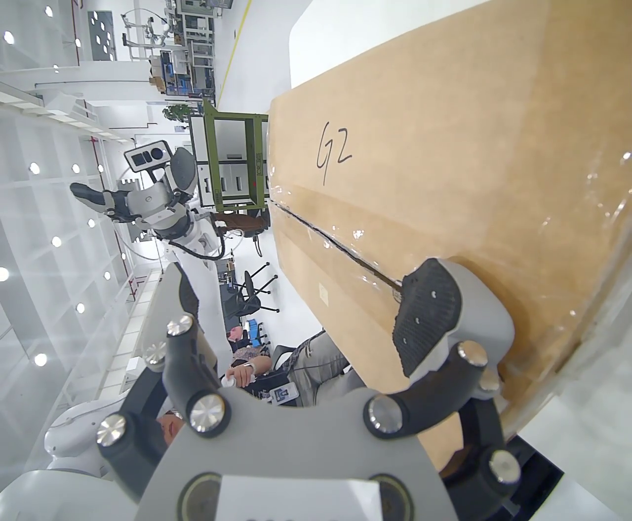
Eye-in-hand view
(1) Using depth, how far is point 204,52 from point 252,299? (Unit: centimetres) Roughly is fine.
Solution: ~465 cm
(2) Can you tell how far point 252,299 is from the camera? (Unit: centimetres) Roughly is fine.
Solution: Its depth is about 375 cm.
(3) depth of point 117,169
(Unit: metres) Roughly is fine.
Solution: Depth: 5.58 m.
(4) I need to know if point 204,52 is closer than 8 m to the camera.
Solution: Yes
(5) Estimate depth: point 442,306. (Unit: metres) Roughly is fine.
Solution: It's roughly 0.08 m from the lens.
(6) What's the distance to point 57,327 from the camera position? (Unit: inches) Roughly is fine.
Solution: 154 in.
